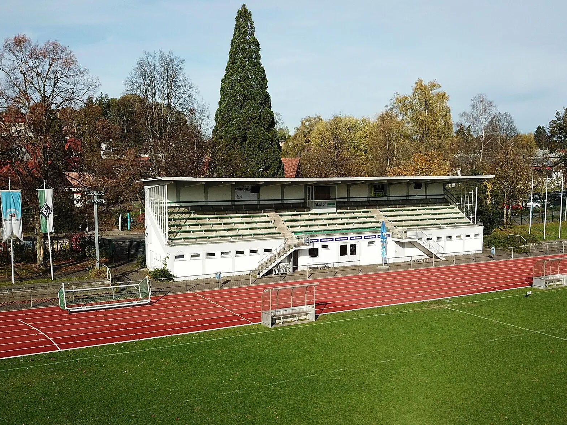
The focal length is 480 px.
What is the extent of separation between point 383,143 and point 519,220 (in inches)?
783

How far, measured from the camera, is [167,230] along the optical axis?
103 feet

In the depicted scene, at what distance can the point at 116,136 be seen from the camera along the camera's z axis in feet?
170

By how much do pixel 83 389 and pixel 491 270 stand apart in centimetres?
2696

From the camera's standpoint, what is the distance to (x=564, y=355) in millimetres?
16287

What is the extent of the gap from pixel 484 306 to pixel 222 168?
31122 millimetres

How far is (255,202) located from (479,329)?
2041 centimetres

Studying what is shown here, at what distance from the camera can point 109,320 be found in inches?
854

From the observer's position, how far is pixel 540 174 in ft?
189

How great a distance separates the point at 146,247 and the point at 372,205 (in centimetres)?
1827

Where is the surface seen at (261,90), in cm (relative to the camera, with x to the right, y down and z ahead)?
(-231, -1307, 5155)

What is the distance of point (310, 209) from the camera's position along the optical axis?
37635 mm

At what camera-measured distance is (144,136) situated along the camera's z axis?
57.6 meters

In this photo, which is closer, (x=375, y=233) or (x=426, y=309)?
(x=426, y=309)

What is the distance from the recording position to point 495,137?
76.8 meters

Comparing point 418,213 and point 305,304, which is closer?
point 305,304

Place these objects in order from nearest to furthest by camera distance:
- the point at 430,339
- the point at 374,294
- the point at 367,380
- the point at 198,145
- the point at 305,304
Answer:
the point at 367,380 → the point at 430,339 → the point at 305,304 → the point at 374,294 → the point at 198,145

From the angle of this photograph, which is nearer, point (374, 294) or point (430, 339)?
point (430, 339)

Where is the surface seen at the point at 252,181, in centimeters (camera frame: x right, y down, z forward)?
(-216, -212, 3329)

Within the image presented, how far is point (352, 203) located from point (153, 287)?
1798 centimetres

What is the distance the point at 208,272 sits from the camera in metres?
30.8

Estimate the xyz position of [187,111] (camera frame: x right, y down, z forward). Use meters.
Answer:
(-10.03, -10.54, 50.77)

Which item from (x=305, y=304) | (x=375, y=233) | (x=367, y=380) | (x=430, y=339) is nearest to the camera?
(x=367, y=380)
